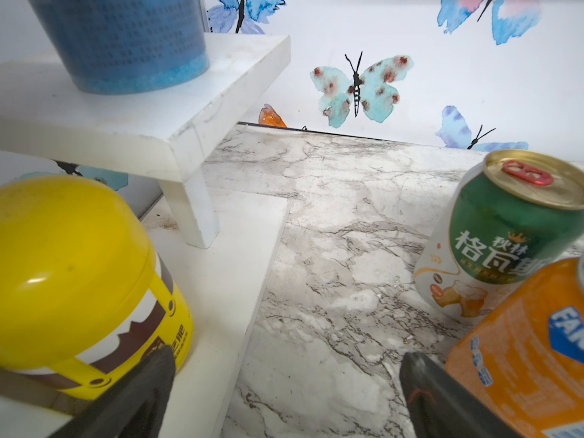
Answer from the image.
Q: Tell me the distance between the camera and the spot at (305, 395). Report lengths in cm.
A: 16.6
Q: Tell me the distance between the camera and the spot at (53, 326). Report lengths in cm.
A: 8.6
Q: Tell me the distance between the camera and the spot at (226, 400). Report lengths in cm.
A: 15.7
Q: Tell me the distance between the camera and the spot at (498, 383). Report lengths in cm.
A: 12.5
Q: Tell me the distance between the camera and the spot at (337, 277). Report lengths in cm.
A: 23.0
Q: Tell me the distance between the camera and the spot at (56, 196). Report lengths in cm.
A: 9.5
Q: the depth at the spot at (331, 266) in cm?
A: 23.8
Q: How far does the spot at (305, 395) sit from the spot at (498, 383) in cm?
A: 10.9
